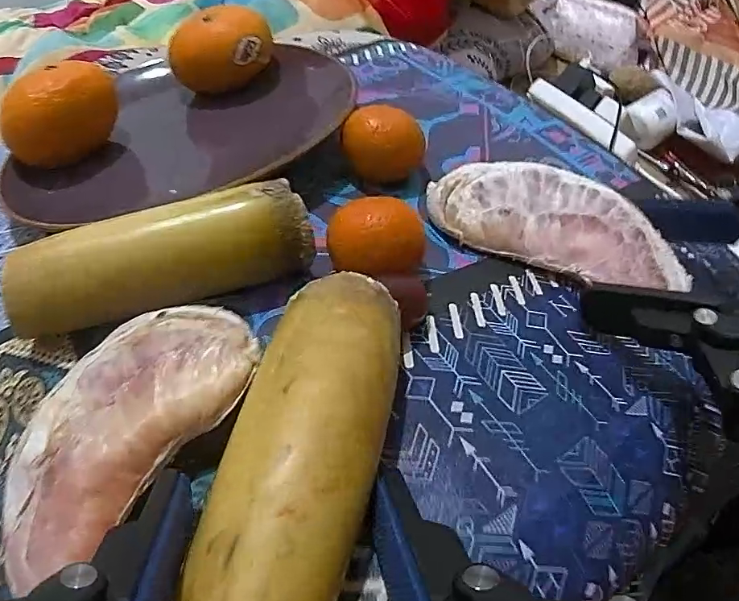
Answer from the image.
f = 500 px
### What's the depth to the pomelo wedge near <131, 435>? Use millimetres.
Around 114 mm.

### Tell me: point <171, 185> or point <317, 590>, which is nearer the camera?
Point <317, 590>.

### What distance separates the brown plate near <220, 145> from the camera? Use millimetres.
Around 231 mm.

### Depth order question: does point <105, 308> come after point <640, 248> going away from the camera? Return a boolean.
False

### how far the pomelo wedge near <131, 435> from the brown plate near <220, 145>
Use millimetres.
Around 163 mm.

